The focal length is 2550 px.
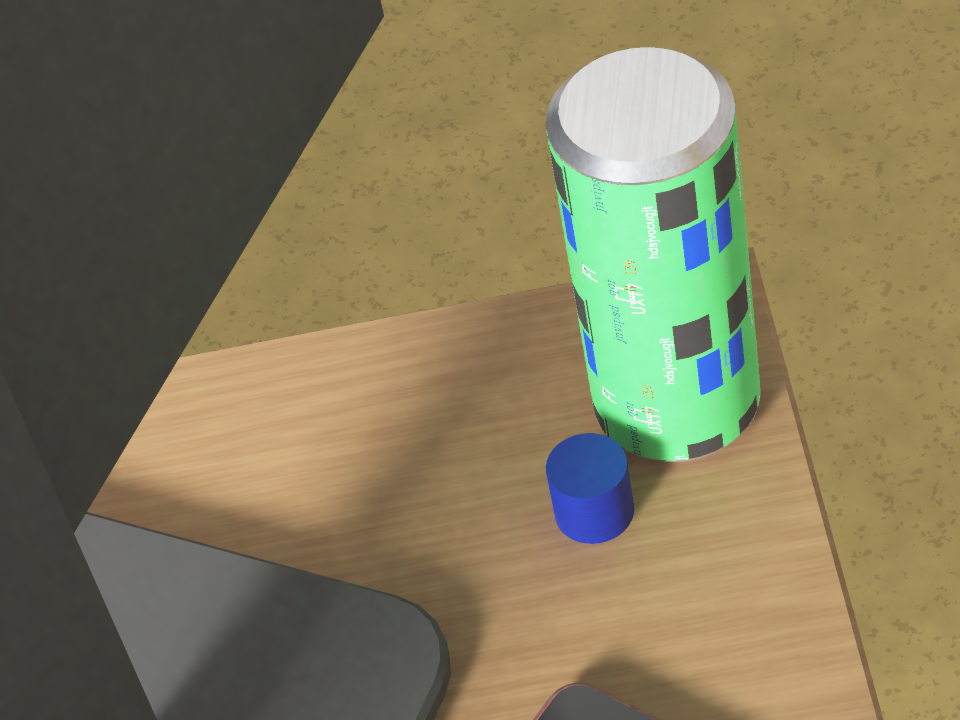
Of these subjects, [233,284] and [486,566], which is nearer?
[486,566]

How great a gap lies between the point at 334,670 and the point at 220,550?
0.060 m

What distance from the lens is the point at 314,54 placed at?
2.507ft

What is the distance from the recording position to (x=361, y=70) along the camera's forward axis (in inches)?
89.31

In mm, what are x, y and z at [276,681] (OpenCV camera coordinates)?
(-60, 95, 752)

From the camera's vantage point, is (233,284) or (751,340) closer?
(751,340)

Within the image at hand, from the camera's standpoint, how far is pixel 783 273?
2.047 meters

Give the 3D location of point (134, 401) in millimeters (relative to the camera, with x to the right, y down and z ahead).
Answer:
(-96, 11, 705)

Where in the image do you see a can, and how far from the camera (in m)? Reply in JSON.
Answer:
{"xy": [658, 250], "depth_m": 0.716}

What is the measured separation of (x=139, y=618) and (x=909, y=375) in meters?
1.267

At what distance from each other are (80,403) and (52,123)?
8.3 cm

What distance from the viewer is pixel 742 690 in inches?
29.13

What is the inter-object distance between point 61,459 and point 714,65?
5.224 feet

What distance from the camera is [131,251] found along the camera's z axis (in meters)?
0.685

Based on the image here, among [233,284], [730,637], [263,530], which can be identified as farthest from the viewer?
[233,284]

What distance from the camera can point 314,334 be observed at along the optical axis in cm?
85.1

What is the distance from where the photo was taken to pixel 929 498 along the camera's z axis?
6.190 ft

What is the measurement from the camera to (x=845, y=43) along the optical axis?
7.233 ft
